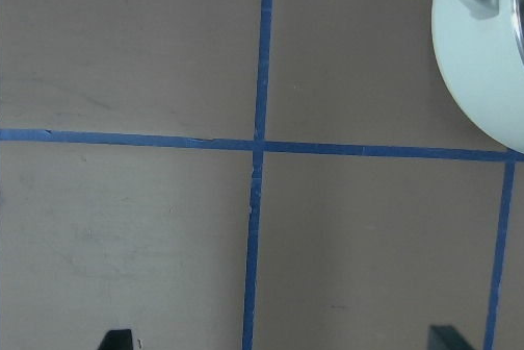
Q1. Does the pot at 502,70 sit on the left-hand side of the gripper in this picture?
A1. No

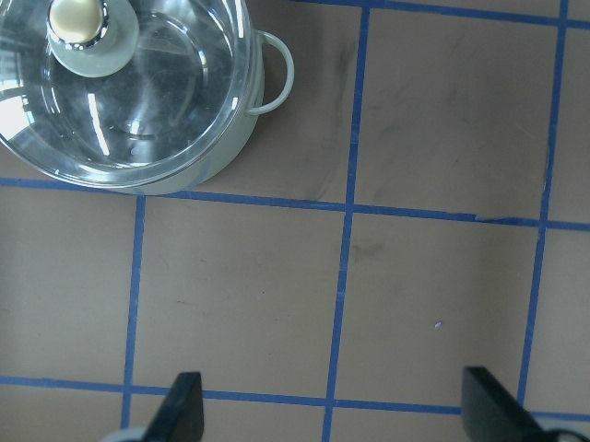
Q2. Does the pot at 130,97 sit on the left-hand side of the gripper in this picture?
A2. Yes

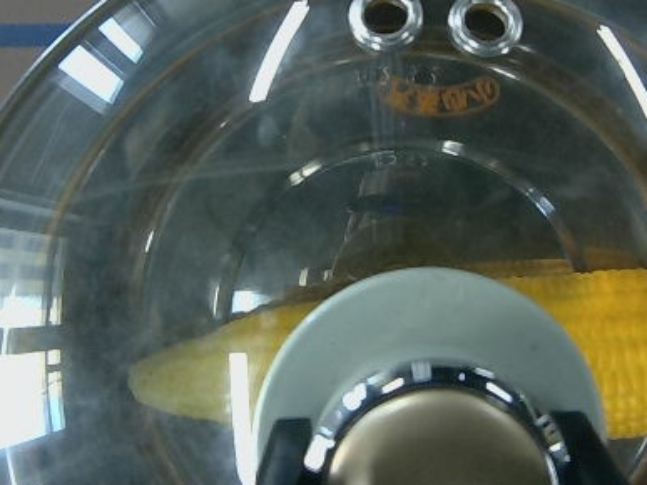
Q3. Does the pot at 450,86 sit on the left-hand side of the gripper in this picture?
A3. No

